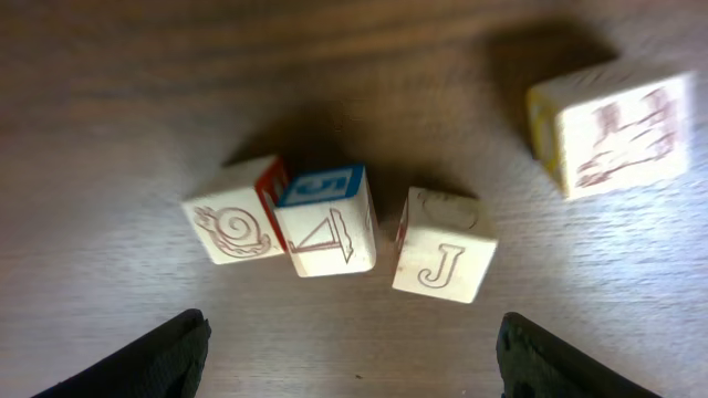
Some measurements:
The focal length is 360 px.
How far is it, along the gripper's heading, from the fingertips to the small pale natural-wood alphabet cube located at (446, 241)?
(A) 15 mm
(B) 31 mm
(B)

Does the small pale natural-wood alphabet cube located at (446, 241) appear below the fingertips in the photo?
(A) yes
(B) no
(B)

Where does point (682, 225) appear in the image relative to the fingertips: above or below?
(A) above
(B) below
(A)

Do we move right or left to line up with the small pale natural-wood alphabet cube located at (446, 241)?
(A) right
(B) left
(A)

